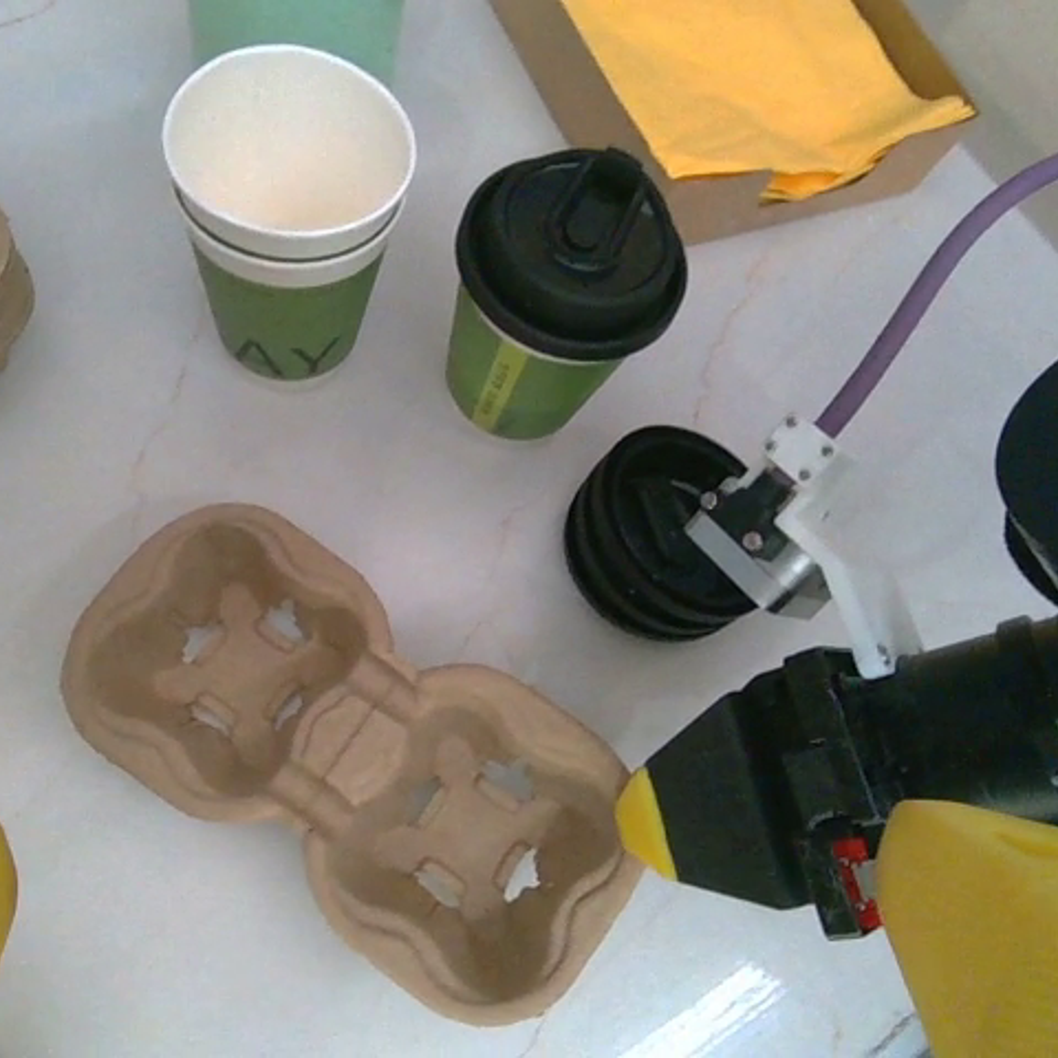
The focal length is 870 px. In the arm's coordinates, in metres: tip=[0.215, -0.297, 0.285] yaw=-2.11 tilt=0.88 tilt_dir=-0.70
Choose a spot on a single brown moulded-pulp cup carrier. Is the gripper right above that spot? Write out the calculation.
Single brown moulded-pulp cup carrier: pixel (351, 752)
Going straight down, the gripper lands at: (317, 891)
Offset right in the image ≈ 0.010 m
Offset up in the image ≈ 0.046 m
Image right, in the arm's axes = (cos(yaw), sin(yaw)) = (cos(-2.11), sin(-2.11)) = (-0.513, -0.858)
Image up, in the arm's axes = (-sin(yaw), cos(yaw)) = (0.858, -0.513)
Move = offset right × image right + offset up × image up = 0.010 × (-0.513, -0.858) + 0.046 × (0.858, -0.513) = (0.034, -0.032) m
Target = tip + move = (0.215, -0.297) + (0.034, -0.032) = (0.249, -0.329) m
Length of the move = √(0.034² + (-0.032)²) = 0.047 m
Lined up (within 0.02 m)? 0.047 ≥ 0.02, so no
